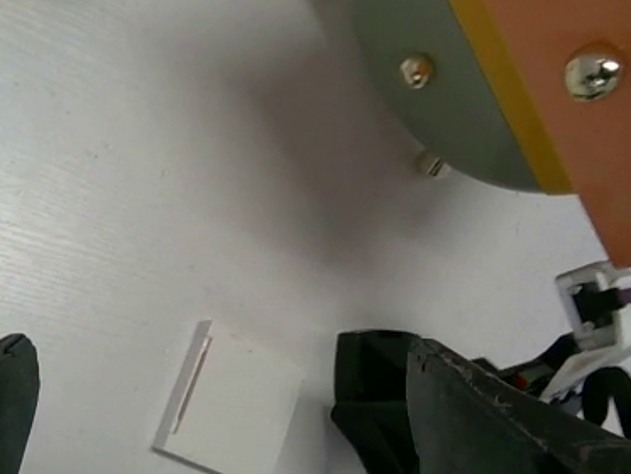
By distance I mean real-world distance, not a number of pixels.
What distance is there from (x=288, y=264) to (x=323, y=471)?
5.32 inches

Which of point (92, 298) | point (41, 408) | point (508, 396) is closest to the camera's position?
point (508, 396)

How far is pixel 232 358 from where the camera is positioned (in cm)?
37.7

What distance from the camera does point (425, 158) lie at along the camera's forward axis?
516mm

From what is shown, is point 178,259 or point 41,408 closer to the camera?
point 41,408

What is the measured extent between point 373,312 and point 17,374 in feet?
1.164

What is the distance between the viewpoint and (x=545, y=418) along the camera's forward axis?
9.8 centimetres

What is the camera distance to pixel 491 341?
55.6 cm

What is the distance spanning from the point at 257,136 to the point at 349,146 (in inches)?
3.13

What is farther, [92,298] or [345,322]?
[345,322]

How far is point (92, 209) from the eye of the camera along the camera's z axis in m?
0.340

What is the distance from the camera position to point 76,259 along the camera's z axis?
0.331m

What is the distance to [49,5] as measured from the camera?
0.339 m

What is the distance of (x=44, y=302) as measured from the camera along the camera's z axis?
0.317 metres

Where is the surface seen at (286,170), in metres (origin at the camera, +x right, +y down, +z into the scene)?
(-0.019, -0.043, 0.432)

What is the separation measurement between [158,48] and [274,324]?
0.178m

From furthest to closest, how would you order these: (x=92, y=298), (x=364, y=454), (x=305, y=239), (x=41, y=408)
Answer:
(x=305, y=239) > (x=364, y=454) > (x=92, y=298) > (x=41, y=408)

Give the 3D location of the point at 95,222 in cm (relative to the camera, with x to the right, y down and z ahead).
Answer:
(-11.6, -0.8, 34.1)

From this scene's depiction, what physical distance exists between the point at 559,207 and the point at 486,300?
0.491 feet

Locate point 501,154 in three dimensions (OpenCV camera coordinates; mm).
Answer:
(120, -53, 450)

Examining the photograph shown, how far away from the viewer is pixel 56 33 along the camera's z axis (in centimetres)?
33.9

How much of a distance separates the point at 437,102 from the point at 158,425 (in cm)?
27.1
